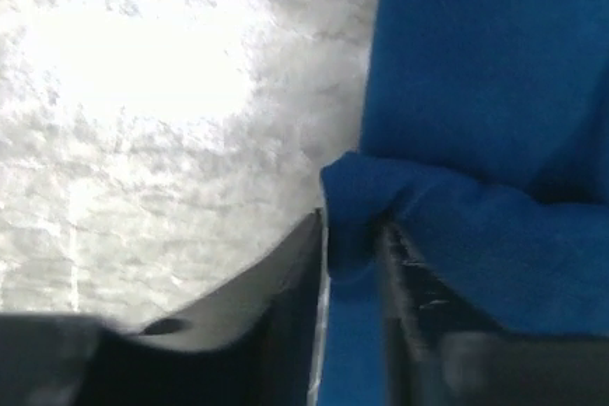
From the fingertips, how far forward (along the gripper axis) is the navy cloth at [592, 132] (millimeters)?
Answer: Close to 25 mm.
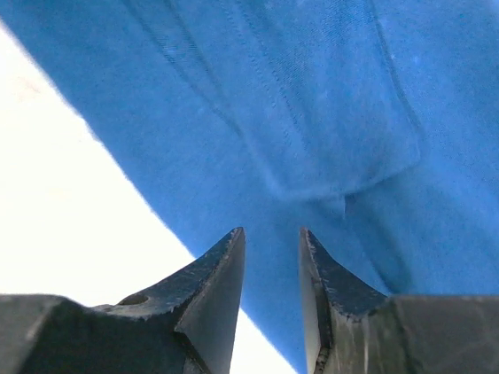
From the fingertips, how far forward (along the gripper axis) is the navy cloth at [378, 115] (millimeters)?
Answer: Close to 47 mm.
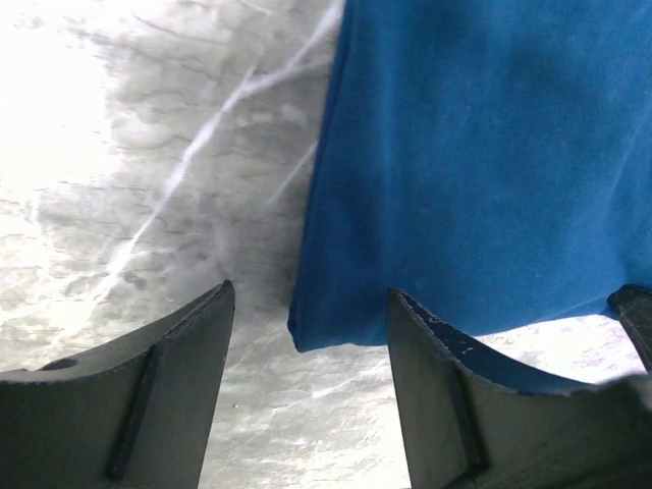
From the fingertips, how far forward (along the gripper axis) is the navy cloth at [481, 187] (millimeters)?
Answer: Close to 32 mm.
